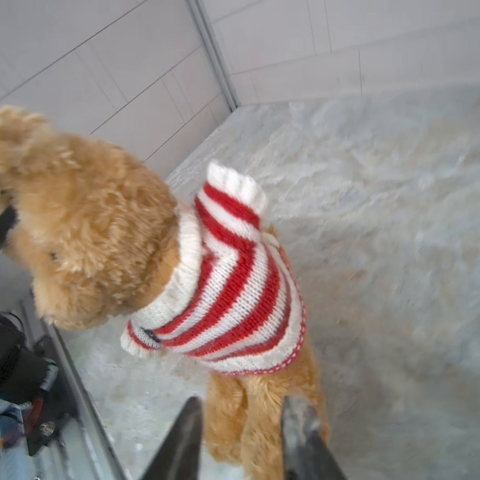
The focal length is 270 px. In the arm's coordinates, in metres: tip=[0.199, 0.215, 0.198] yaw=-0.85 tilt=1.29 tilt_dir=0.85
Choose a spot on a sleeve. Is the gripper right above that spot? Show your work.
Sleeve: at (231, 202)
Spot straight below the gripper: below the picture
Gap right in the picture ≈ 0.009 m
Gap up in the picture ≈ 0.086 m
Picture right, in the arm's axes = (cos(yaw), sin(yaw)) = (cos(-0.85), sin(-0.85)) = (0.660, -0.751)
Picture up, in the arm's axes = (-sin(yaw), cos(yaw)) = (0.751, 0.660)
Move = gap right × picture right + gap up × picture up = 0.009 × (0.660, -0.751) + 0.086 × (0.751, 0.660) = (0.071, 0.050) m
New position = tip + move = (0.199, 0.215) + (0.071, 0.050) = (0.270, 0.265) m
Length of the move = √(0.071² + 0.050²) = 0.087 m
Lined up (within 0.02 m)? 0.087 ≥ 0.02, so no
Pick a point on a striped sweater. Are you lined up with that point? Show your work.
Striped sweater: at (228, 314)
Spot straight below the gripper: below the picture
Gap right in the picture ≈ -0.006 m
Gap up in the picture ≈ 0.044 m
Picture right, in the arm's axes = (cos(yaw), sin(yaw)) = (cos(-0.85), sin(-0.85)) = (0.660, -0.751)
Picture up, in the arm's axes = (-sin(yaw), cos(yaw)) = (0.751, 0.660)
Move = gap right × picture right + gap up × picture up = -0.006 × (0.660, -0.751) + 0.044 × (0.751, 0.660) = (0.029, 0.034) m
New position = tip + move = (0.199, 0.215) + (0.029, 0.034) = (0.228, 0.249) m
Length of the move = √(0.029² + 0.034²) = 0.045 m
Lined up (within 0.02 m)? 0.045 ≥ 0.02, so no
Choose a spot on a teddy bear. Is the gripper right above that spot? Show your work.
Teddy bear: at (180, 269)
Spot straight below the gripper: below the picture
Gap right in the picture ≈ -0.022 m
Gap up in the picture ≈ 0.059 m
Picture right, in the arm's axes = (cos(yaw), sin(yaw)) = (cos(-0.85), sin(-0.85)) = (0.660, -0.751)
Picture up, in the arm's axes = (-sin(yaw), cos(yaw)) = (0.751, 0.660)
Move = gap right × picture right + gap up × picture up = -0.022 × (0.660, -0.751) + 0.059 × (0.751, 0.660) = (0.030, 0.055) m
New position = tip + move = (0.199, 0.215) + (0.030, 0.055) = (0.229, 0.270) m
Length of the move = √(0.030² + 0.055²) = 0.063 m
Lined up (within 0.02 m)? 0.063 ≥ 0.02, so no
